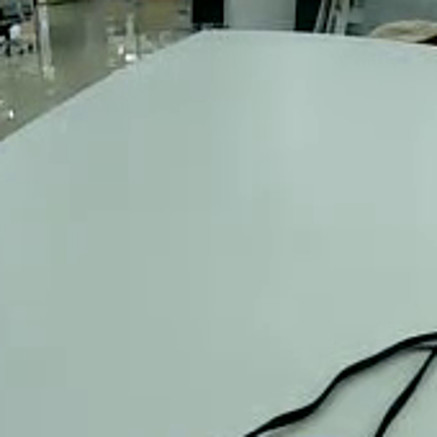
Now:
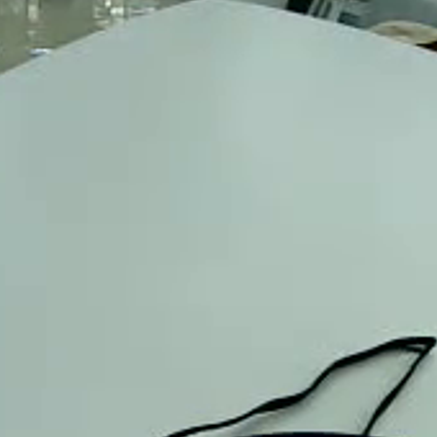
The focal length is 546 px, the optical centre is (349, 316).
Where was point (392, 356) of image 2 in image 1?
[403, 356]
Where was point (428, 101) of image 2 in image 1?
[433, 96]
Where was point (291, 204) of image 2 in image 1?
[298, 219]
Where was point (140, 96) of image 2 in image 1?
[144, 138]
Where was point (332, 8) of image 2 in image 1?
[338, 21]
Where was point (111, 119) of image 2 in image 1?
[118, 165]
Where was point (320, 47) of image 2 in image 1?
[321, 61]
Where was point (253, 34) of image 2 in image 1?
[254, 58]
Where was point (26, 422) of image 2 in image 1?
out of view
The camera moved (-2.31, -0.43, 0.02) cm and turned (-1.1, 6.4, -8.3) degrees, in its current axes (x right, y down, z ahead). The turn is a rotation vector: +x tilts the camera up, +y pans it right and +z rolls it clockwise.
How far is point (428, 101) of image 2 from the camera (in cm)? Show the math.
Match in image 1: (433, 96)
Lens distortion: too large to triangulate
Depth by eye: about 60.7 cm
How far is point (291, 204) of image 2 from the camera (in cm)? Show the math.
Match in image 1: (298, 219)
Lens distortion: small
With the camera's turn undone = (298, 219) rotated by (1.1, -6.4, 8.3) degrees = (251, 196)
Parallax in x = 251 - 291 = -40 px
Pixels from centre = 251 - 349 = -98 px
Depth = (focal length * move right - pixels from centre * move ahead) / parallax = (546 * (-2.31) - (-98) * 0.02) / (-40) = (-1261.26 - (-1.96)) / (-40) = -1259.3 / (-40) = 31.5 cm
